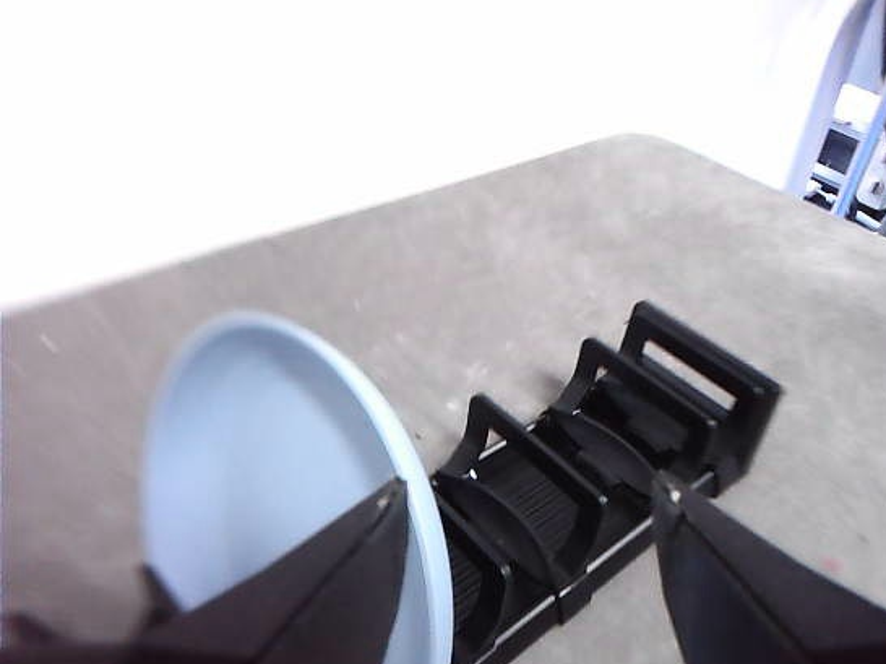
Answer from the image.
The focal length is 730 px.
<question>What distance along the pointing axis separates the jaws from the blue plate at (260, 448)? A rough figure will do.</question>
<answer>approx. 7 inches</answer>
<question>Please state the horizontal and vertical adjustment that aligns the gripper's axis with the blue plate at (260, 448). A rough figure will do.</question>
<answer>5 inches left, then 3 inches down</answer>
